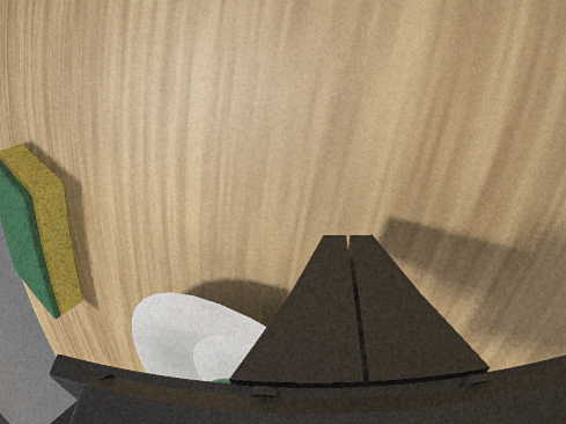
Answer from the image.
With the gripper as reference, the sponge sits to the left.
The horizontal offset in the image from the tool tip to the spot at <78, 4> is 0.122 m to the left.
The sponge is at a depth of 0.165 m.
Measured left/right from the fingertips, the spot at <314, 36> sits 0.009 m to the left.
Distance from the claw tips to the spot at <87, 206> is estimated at 0.159 m.
